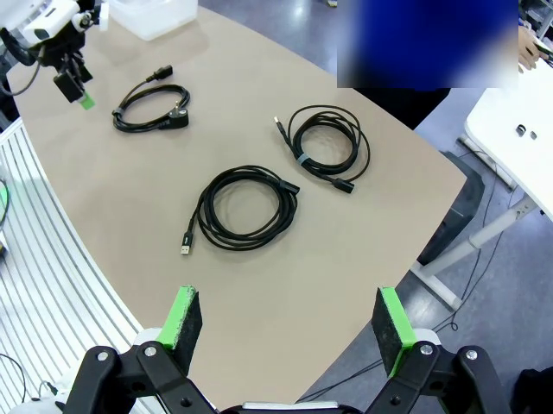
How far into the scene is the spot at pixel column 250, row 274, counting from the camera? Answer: About 17.6 inches
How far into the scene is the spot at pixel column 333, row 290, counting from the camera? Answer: About 17.4 inches
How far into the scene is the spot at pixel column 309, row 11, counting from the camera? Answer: About 93.5 inches
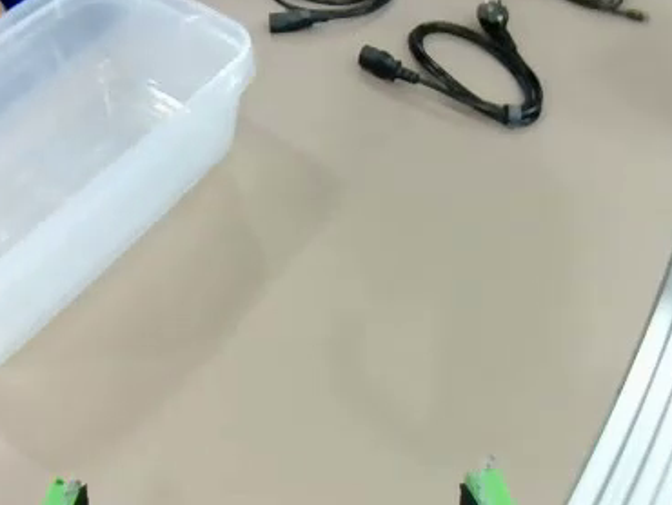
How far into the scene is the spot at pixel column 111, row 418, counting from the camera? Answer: About 17.1 inches
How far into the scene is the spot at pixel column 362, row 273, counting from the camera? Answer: About 20.5 inches
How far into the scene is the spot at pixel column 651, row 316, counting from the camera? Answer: About 27.7 inches
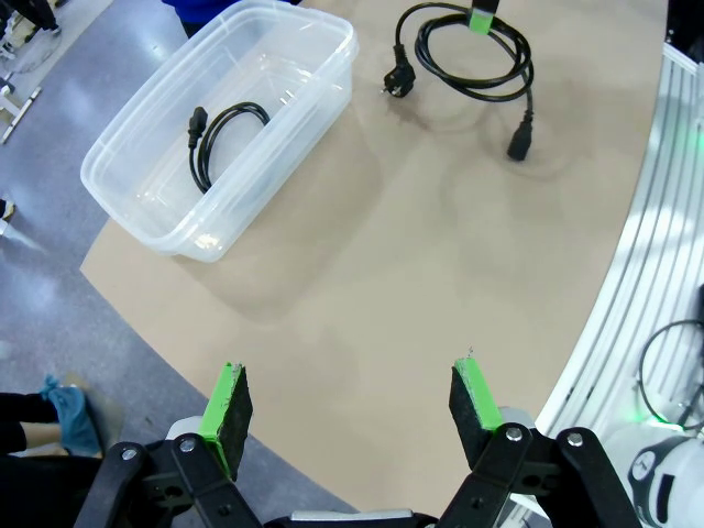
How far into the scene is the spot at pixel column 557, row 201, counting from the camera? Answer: About 16.7 inches
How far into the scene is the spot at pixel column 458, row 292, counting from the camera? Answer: About 16.2 inches
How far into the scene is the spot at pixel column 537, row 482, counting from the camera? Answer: About 3.8 inches
